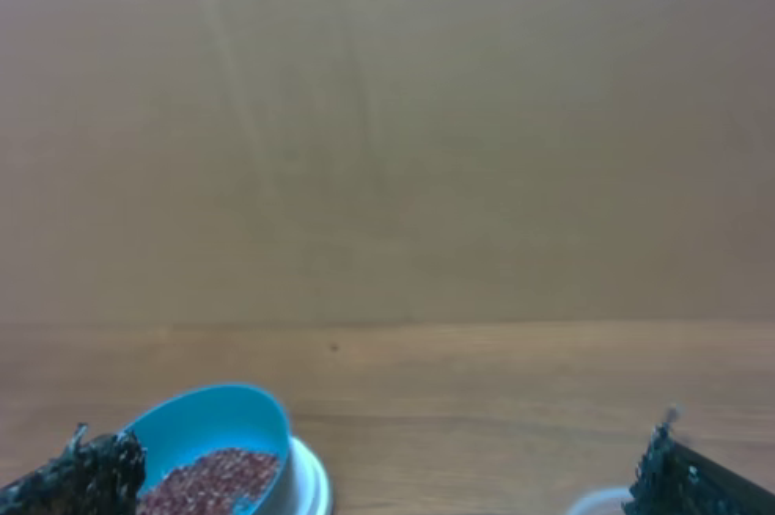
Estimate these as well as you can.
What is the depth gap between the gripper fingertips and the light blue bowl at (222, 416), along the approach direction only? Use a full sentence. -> Only counting the approach direction, the light blue bowl at (222, 416) is forward of the fingertip plane by 286 millimetres.
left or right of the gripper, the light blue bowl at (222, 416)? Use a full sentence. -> Aligning the TCP with the light blue bowl at (222, 416) requires a shift to the left.
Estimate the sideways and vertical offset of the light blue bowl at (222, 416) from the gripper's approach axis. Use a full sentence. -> The sideways and vertical offset from the gripper's axis to the light blue bowl at (222, 416) is 155 millimetres left and 230 millimetres down.
